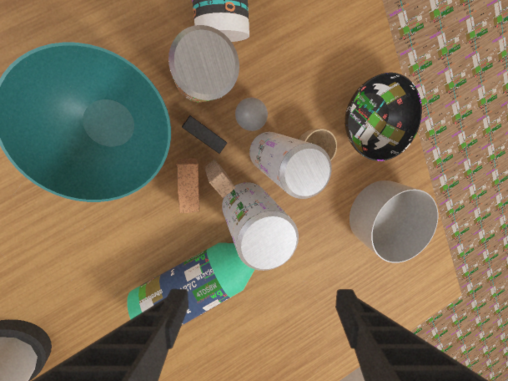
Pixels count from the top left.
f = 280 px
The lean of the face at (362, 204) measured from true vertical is 3°.
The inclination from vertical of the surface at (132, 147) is 55°.
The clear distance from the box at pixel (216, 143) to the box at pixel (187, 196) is 2.3 centimetres.
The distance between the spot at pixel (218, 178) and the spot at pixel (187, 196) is 6.1 centimetres.
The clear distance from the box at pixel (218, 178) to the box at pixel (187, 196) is 0.9 centimetres.
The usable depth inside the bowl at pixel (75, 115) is 7.4 centimetres.
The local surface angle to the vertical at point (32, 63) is 5°.
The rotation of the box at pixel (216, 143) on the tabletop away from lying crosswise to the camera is 37°.
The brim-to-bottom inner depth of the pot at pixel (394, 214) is 5.8 centimetres.
